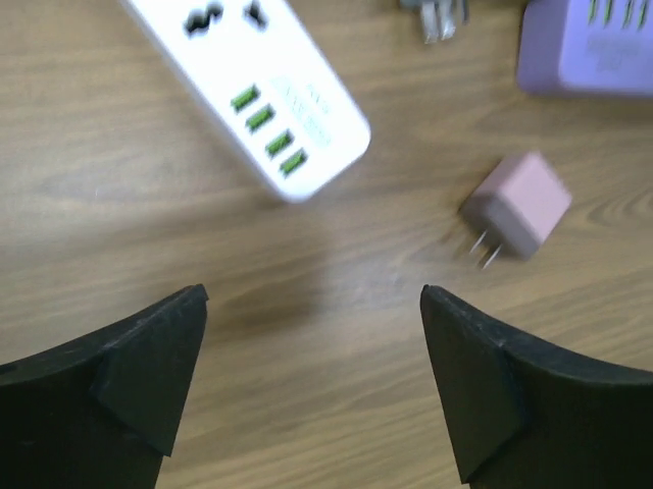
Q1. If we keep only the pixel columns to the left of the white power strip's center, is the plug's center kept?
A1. no

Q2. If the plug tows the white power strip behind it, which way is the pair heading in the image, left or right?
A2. right

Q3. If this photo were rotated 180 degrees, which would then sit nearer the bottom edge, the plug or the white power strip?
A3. the white power strip

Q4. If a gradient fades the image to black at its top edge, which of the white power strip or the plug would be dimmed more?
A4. the white power strip

